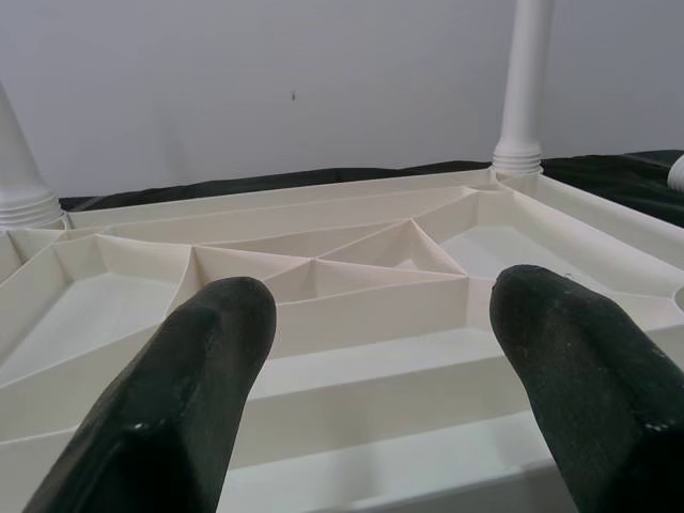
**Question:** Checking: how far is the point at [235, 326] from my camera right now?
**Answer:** Maybe 8.1 centimeters.

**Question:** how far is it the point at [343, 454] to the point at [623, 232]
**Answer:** ~27.8 centimeters

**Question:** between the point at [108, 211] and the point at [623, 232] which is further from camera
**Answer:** The point at [108, 211] is the farther one.

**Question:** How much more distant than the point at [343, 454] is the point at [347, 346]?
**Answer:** Something like 7.9 centimeters.

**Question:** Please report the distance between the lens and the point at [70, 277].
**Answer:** About 33.3 centimeters from the camera.

